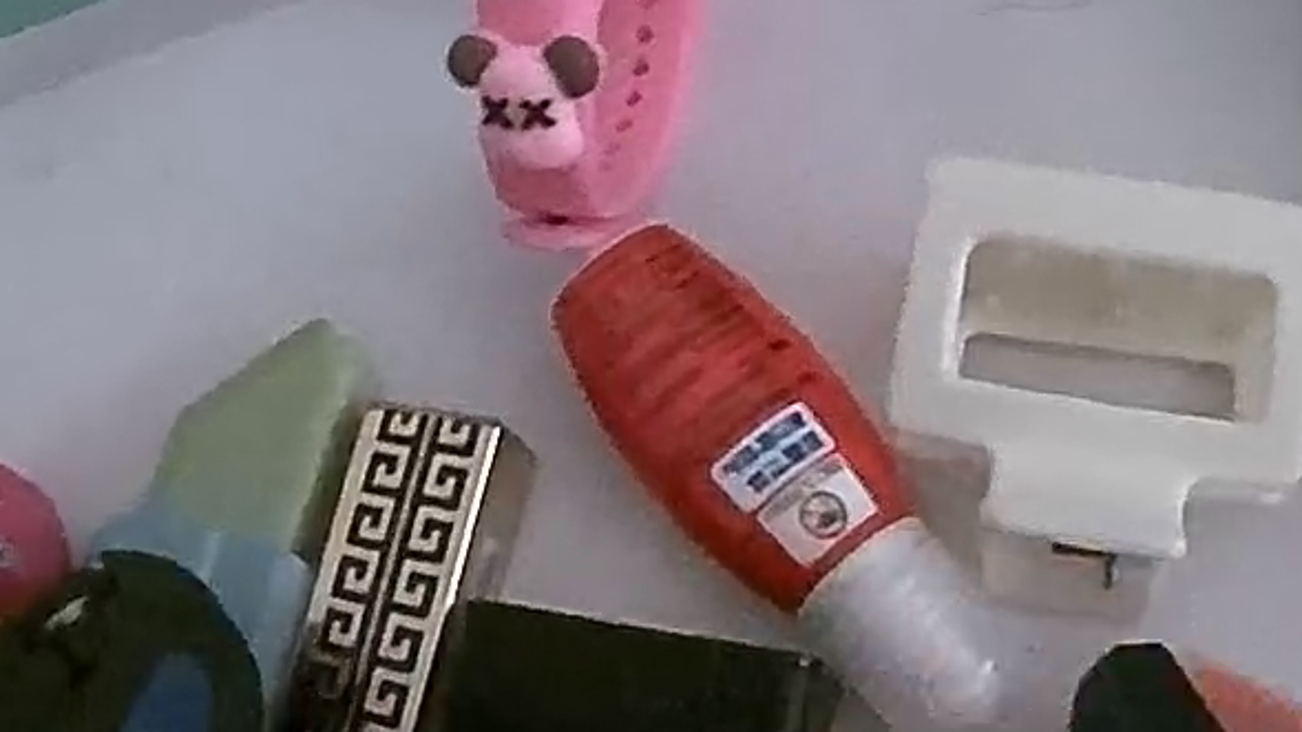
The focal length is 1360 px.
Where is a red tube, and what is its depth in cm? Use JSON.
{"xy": [706, 390], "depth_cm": 16.7}
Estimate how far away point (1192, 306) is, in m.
0.15
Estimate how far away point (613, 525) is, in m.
0.18
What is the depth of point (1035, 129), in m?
0.19
